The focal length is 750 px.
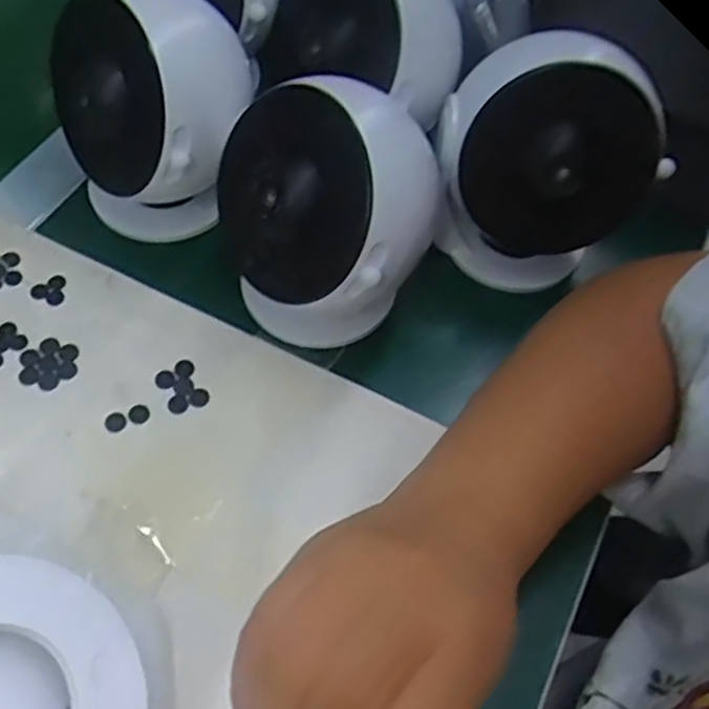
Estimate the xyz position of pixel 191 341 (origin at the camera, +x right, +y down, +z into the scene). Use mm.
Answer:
(-86, -7, 394)

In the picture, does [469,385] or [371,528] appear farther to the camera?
[469,385]

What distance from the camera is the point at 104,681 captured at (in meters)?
0.221

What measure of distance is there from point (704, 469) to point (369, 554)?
155 millimetres

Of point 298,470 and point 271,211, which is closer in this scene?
point 271,211

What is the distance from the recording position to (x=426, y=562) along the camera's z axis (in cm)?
21.1

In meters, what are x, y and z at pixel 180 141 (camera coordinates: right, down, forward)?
(-0.082, -0.101, 0.355)

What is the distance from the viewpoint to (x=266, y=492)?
1.181 feet

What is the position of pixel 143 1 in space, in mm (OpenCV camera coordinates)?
(-99, -165, 350)

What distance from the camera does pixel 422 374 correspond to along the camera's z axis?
461 millimetres

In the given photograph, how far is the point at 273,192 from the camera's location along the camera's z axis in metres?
0.332

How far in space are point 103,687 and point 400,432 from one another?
19.7 cm

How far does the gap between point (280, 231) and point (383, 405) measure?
0.347ft

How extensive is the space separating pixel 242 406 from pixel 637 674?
21.5 cm

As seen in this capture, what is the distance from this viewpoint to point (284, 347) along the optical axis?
1.292 ft

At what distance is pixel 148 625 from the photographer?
316 mm

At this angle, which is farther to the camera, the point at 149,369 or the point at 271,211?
the point at 149,369

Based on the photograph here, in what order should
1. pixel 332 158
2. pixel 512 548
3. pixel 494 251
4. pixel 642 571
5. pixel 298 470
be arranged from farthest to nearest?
pixel 642 571 > pixel 494 251 > pixel 298 470 > pixel 332 158 > pixel 512 548

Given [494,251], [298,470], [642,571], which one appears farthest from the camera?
[642,571]

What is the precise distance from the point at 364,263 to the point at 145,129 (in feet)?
0.425

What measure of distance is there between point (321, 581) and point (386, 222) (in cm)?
16.9

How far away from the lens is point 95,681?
22.0cm

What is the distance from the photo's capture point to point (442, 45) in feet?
1.339
